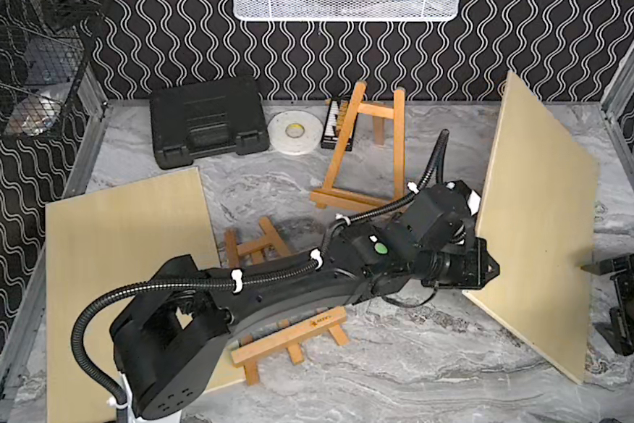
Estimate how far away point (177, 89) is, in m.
1.223
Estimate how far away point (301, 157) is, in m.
1.134
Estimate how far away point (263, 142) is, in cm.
111.2
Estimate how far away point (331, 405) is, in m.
0.832
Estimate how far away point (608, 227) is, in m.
1.032
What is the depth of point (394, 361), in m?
0.871
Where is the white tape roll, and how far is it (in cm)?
(291, 132), 117.3 cm
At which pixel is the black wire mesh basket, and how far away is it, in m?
(19, 56), 0.958 m
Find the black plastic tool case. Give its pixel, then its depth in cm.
(189, 122), 113.3 cm
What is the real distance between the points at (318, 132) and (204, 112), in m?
0.248
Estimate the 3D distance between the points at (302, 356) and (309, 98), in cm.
60.4
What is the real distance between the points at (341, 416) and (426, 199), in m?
0.408
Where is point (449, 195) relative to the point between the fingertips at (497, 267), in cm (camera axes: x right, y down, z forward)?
-10.2, -11.4, -13.9
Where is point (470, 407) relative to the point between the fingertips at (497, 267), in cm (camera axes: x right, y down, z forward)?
-2.6, 22.4, 4.6
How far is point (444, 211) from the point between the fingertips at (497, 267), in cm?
23.0
